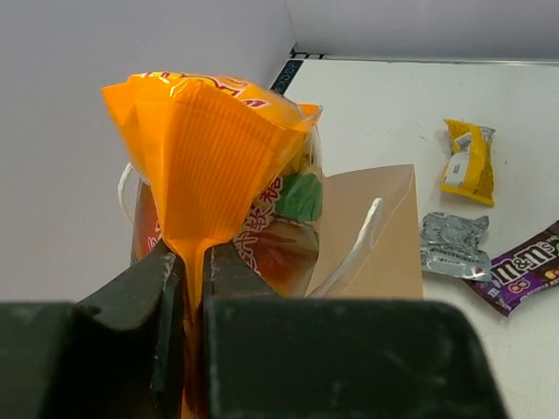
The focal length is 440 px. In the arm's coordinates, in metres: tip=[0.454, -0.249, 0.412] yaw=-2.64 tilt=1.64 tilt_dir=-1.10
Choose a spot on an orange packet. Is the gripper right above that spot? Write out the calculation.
Orange packet: pixel (208, 152)
Spot straight below the gripper: (200, 233)
Offset right in the picture ≈ 0.017 m
Offset up in the picture ≈ -0.002 m
Picture right, in the arm's axes = (cos(yaw), sin(yaw)) = (cos(-2.64), sin(-2.64)) = (-0.877, -0.481)
Picture up, in the arm's axes = (-sin(yaw), cos(yaw)) = (0.481, -0.877)
Move = offset right * picture right + offset up * picture up = 0.017 * (-0.877, -0.481) + (-0.002) * (0.481, -0.877) = (-0.016, -0.006) m
Target = tip + move = (0.454, -0.249) + (-0.016, -0.006) = (0.438, -0.255) m
Distance to move = sqrt((-0.016)^2 + (-0.006)^2) = 0.017 m
Lined up (within 0.02 m)? 0.017 < 0.02, so yes
